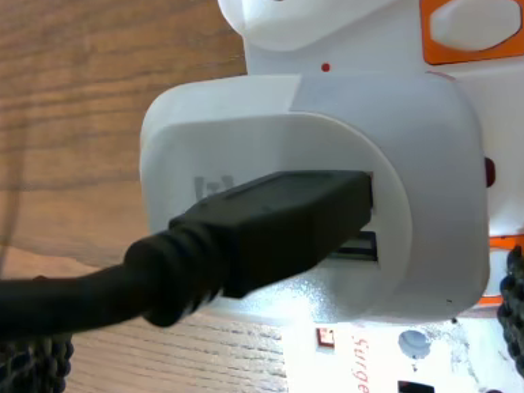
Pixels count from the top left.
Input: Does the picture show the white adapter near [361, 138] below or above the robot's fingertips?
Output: above
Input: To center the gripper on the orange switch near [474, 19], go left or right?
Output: right
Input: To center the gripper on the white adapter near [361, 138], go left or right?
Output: right
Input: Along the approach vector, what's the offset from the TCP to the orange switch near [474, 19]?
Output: 0.8 inches
